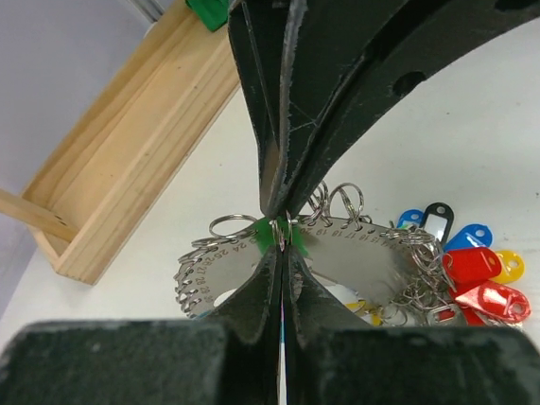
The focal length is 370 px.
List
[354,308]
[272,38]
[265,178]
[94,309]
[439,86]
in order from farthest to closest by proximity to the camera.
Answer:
[94,309], [439,86], [354,308], [265,178], [272,38]

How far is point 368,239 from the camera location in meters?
0.183

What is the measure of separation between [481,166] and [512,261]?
0.081 metres

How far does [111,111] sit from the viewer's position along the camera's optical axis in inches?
24.41

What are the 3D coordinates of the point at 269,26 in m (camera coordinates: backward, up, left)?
(-0.118, 0.056, 0.000)

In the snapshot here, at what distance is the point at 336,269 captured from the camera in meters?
0.195

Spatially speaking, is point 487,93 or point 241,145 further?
point 241,145

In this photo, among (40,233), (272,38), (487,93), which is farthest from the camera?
(40,233)

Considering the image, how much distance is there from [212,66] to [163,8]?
46.4 centimetres

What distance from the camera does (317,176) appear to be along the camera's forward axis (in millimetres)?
126

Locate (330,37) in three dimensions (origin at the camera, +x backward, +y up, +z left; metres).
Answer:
(-0.076, 0.034, -0.013)

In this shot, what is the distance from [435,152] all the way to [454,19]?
260 mm

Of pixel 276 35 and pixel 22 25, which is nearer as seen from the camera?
pixel 276 35

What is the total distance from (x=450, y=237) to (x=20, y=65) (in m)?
0.680

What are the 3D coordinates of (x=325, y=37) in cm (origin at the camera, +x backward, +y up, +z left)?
(-7.6, 3.4, -1.2)

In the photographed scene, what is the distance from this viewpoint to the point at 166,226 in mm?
446

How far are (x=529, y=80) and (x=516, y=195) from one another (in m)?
0.108

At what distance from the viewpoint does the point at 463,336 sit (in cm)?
3.2

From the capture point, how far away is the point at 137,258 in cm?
44.7

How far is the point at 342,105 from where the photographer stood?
0.101 m

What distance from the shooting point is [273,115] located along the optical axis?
0.407ft

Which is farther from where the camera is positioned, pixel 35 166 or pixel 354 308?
pixel 35 166

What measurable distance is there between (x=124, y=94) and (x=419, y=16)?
0.634 meters
